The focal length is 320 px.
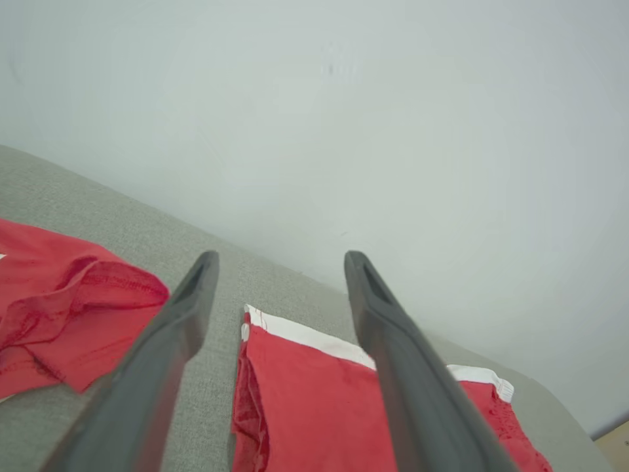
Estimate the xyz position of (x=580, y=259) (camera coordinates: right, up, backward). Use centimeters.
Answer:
(54.1, -4.9, -70.4)

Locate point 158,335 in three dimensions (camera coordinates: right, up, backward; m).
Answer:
(-0.034, -0.022, -0.067)

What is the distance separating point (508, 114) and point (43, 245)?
2.048 ft

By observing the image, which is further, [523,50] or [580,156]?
[580,156]

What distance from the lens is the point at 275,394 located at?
206 mm

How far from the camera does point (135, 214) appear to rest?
1.065 feet

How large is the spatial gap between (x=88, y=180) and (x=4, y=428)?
0.939 ft

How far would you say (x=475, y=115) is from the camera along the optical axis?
1.711ft

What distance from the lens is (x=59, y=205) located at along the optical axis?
10.59 inches

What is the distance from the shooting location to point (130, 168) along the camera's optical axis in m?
0.467

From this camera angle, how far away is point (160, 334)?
0.068 meters

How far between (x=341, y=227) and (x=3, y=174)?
46.4 cm

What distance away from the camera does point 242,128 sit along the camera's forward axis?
0.468m

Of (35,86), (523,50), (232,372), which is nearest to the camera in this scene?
(232,372)

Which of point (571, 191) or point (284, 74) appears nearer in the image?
point (284, 74)

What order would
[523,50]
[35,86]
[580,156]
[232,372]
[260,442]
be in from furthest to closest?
[580,156]
[523,50]
[35,86]
[232,372]
[260,442]

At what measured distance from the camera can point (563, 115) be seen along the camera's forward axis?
0.546 meters

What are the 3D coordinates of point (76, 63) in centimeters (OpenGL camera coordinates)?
(-32.3, 23.6, -38.9)

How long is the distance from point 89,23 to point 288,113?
289 millimetres

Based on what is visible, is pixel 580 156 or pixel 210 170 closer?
pixel 210 170

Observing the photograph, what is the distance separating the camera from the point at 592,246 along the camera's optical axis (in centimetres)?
69.2

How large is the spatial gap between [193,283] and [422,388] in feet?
0.197

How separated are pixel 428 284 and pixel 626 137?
421mm
